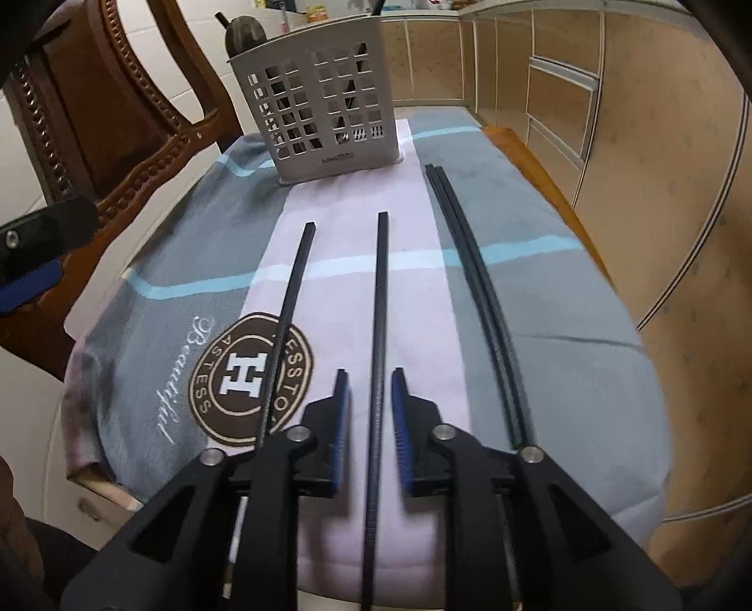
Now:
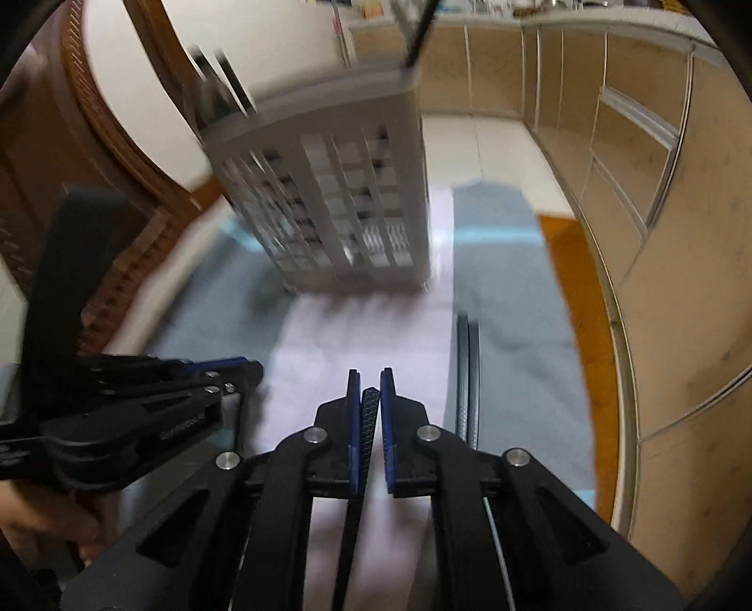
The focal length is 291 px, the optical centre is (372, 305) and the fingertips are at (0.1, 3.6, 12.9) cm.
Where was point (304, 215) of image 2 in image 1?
[305, 108]
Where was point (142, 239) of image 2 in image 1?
[157, 155]
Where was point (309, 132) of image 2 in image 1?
[314, 48]
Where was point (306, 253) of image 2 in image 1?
[303, 139]
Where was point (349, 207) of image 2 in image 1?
[340, 100]
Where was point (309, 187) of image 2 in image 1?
[311, 86]
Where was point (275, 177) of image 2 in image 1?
[287, 81]
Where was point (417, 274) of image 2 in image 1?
[389, 147]
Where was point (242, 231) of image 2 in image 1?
[234, 164]
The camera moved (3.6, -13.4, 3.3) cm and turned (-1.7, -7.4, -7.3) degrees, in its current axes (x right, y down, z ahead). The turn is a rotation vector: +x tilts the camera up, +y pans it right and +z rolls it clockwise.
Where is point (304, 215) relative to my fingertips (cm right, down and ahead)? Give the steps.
Same point in image 1: (305, 108)
Lens distortion: too large to triangulate
Estimated depth ~ 18.6 cm
Right of the camera ~ -4.6 cm
Down from the camera ~ -6.1 cm
From the fingertips = (right, down, depth) - fingertips = (-4.6, -6.1, 18.6) - (0.1, 3.6, 12.9) = (-4.7, -9.7, 5.7) cm
Would the fingertips close on that exact spot? no
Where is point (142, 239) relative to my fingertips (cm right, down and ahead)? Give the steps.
Same point in image 1: (157, 155)
Lens distortion: too large to triangulate
Estimated depth ~ 20.3 cm
Right of the camera ~ -21.6 cm
Down from the camera ~ -6.2 cm
From the fingertips = (right, down, depth) - fingertips = (-21.6, -6.2, 20.3) - (0.1, 3.6, 12.9) = (-21.7, -9.8, 7.4) cm
Would the fingertips close on that exact spot? no
